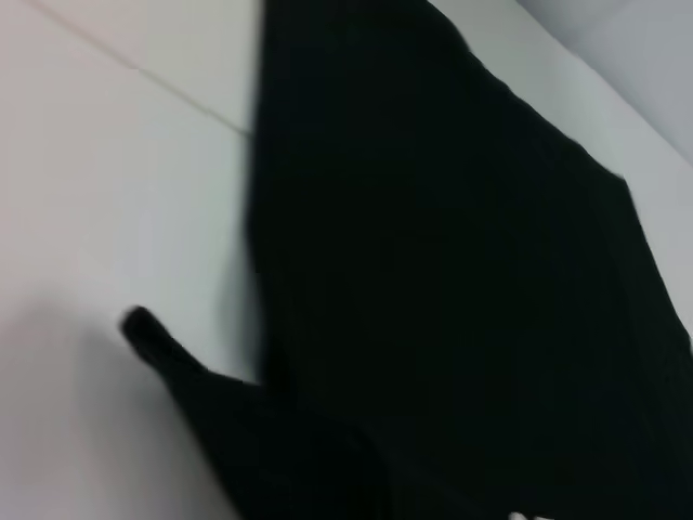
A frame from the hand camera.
Can you tell how far the point at 46,362 is from the camera? Relative to the camera, the point at 46,362 sits at a depth of 22.1 centimetres.
Pick the nearer of the point at 355,187 and the point at 683,236. Between the point at 683,236 and the point at 355,187, the nearer to the camera turns out to be the point at 355,187.
am i right that the point at 432,337 is further from camera than the point at 330,39
Yes or no? No
Is the gap between the camera and the point at 419,193 smaller than 20 centimetres? Yes or no? No
Please determine how far apart the point at 432,337 and the point at 683,236 are. The 3D distance between the point at 432,337 and the point at 683,236 comes to 58.8 centimetres.
Less than 30 centimetres from the camera: is that where the point at 469,132 is? Yes or no? No
